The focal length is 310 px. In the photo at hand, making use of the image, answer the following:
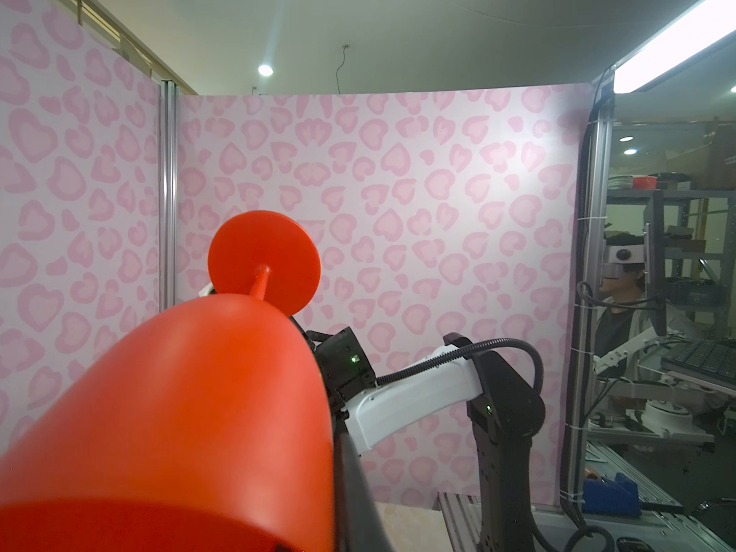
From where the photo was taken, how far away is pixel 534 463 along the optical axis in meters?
0.815

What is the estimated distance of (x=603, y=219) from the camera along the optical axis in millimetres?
747

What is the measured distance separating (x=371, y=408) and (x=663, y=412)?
1.337 meters

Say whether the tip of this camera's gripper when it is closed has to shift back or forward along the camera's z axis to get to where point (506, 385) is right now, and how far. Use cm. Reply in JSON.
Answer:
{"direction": "forward", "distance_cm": 29.7}

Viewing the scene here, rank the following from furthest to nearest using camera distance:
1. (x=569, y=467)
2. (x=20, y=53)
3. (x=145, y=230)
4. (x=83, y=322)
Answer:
(x=569, y=467), (x=145, y=230), (x=83, y=322), (x=20, y=53)

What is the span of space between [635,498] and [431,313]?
2.008 feet

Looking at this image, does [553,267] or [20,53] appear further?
[553,267]

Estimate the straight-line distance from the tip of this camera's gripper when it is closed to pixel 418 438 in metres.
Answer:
0.804

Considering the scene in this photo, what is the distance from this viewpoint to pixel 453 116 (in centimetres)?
78.0

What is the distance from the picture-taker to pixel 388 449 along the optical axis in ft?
2.661

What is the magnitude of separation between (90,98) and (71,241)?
0.892 feet

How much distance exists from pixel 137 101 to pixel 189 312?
2.804ft

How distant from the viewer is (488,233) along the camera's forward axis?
2.600ft

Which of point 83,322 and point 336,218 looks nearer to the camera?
point 83,322

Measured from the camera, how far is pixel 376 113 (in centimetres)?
78.1

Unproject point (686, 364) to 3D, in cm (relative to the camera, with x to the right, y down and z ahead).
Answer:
(56.5, 14.9, 63.4)

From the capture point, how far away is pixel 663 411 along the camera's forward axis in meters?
1.214

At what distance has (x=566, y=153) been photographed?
0.775 m

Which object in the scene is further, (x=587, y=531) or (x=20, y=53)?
(x=587, y=531)

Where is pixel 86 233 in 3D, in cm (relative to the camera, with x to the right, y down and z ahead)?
(-55.7, -7.8, 54.3)

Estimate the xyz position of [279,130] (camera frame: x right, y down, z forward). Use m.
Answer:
(-0.233, -0.351, 0.774)

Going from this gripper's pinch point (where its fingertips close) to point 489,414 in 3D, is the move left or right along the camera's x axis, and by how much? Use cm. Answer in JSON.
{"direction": "right", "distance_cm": 16.0}

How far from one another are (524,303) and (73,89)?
103.8 centimetres

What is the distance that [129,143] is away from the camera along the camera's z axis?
0.641 metres

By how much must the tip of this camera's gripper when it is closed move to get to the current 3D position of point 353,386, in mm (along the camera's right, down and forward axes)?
(-7, 75, 284)

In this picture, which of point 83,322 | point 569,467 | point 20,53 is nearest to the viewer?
point 20,53

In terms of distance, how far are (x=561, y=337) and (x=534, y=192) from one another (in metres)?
0.327
